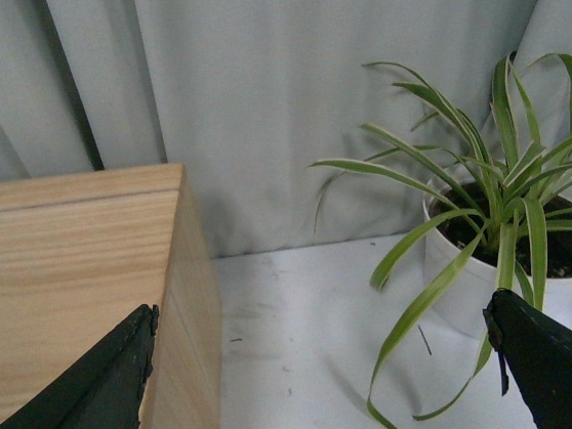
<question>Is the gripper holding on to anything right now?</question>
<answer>No, it looks empty.</answer>
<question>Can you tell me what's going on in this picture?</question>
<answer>A gripper's two dark fingers reach in over a white surface with a light wooden block on the left and a potted plant with long striped leaves on the right.</answer>
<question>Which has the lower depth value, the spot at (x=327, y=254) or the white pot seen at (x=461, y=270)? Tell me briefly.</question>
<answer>The white pot seen at (x=461, y=270), by the look of it.</answer>
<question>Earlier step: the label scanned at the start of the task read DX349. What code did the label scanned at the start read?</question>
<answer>DX349</answer>
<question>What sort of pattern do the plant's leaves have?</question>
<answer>The long green leaves have pale stripes running along them.</answer>
